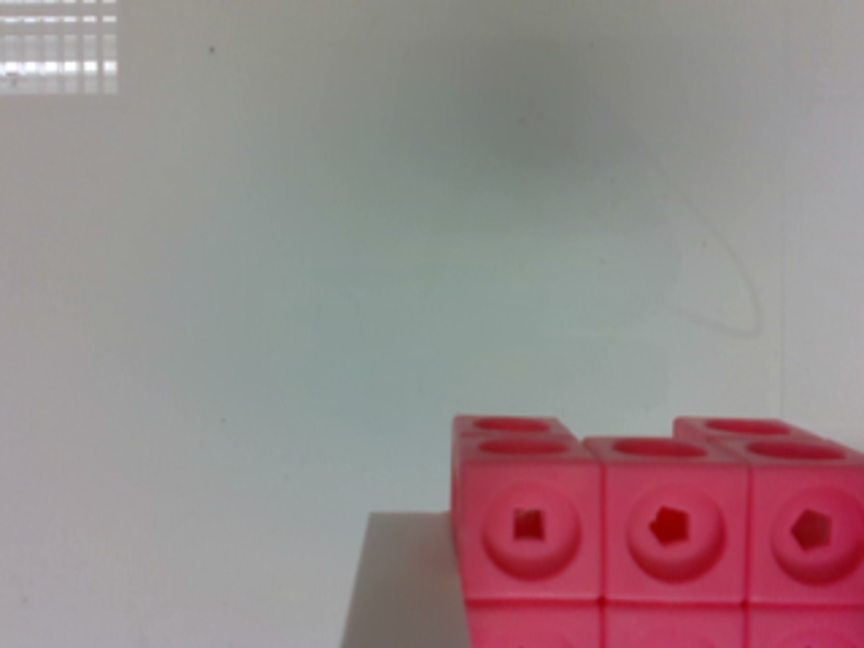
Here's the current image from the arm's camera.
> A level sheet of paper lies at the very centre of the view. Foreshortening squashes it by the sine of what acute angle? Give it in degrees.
86
